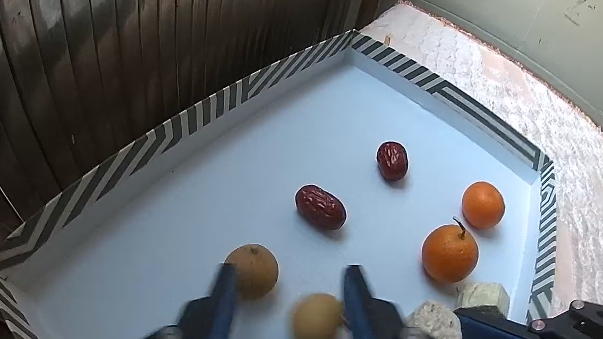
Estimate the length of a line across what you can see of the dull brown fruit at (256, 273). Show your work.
Physical span ≈ 2.3 cm
Endpoints: (244, 245), (265, 294)
Span in the image = √((265 - 244)² + (294 - 245)²) = 53 px
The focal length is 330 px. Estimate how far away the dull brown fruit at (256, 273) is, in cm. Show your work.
Depth = focal length × physical span / span in the image = 330 × 2.3 / 53 = 14.3 cm
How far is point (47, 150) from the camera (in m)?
0.18
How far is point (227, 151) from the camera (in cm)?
19.6
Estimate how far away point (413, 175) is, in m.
0.22
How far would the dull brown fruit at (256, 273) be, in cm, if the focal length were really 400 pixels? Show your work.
Depth = focal length × physical span / span in the image = 400 × 2.3 / 53 = 17.4 cm
